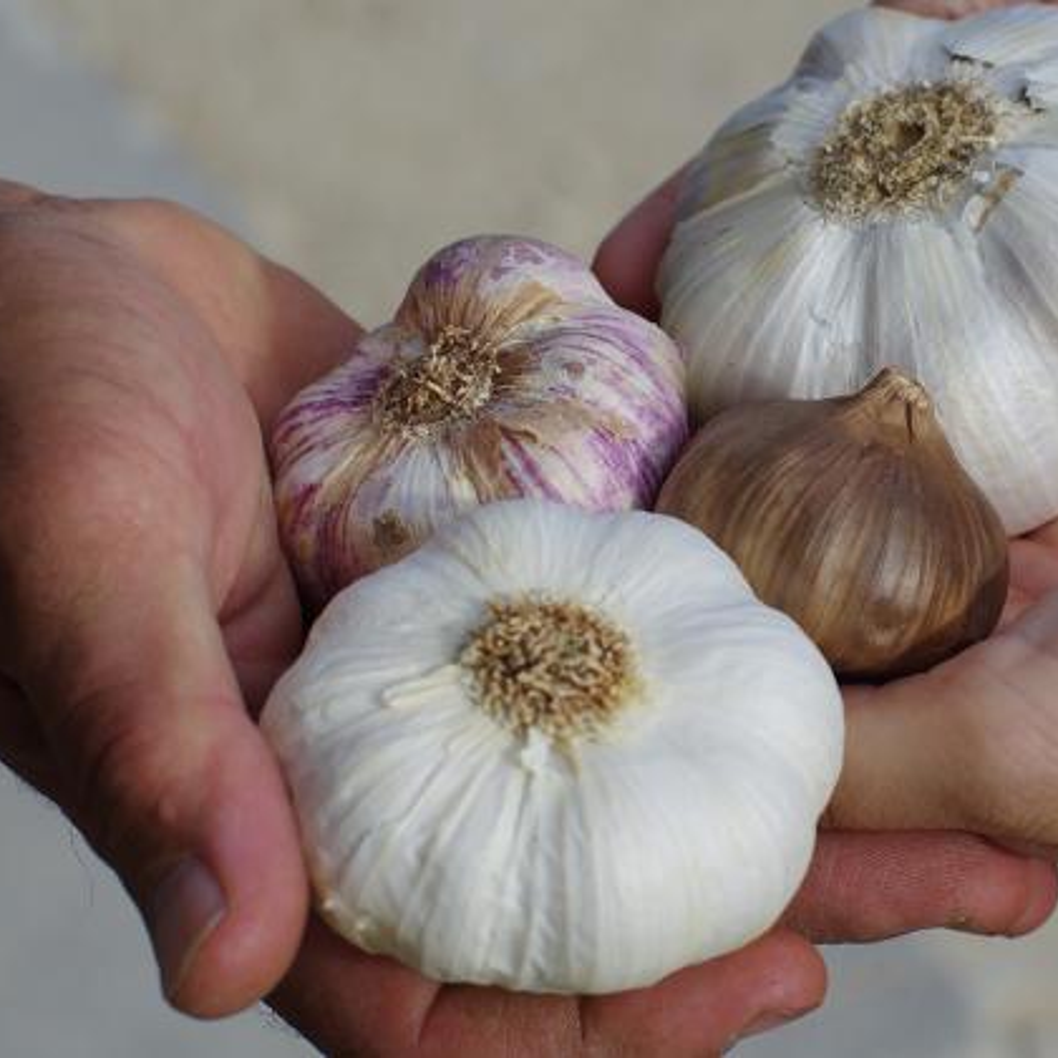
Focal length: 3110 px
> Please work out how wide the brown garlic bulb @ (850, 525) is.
It's about 4.1 centimeters across.
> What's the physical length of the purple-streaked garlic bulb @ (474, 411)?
It's about 5.0 centimeters long.
